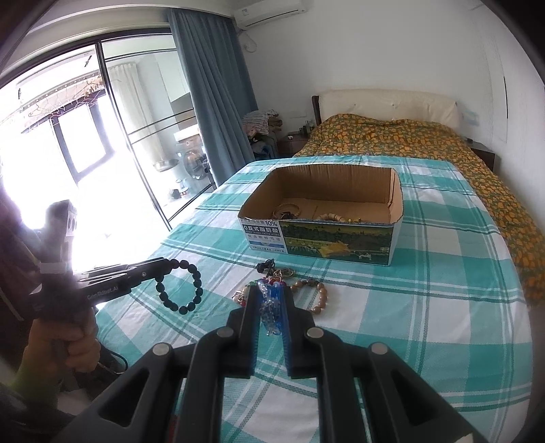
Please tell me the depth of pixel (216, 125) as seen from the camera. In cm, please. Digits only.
171.0
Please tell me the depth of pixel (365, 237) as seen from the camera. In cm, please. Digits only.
29.2
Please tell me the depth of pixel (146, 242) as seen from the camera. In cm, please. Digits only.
222.6
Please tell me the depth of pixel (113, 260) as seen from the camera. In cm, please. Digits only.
217.1
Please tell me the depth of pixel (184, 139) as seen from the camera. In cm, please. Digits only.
252.9
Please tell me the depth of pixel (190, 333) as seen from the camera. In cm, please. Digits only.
30.0
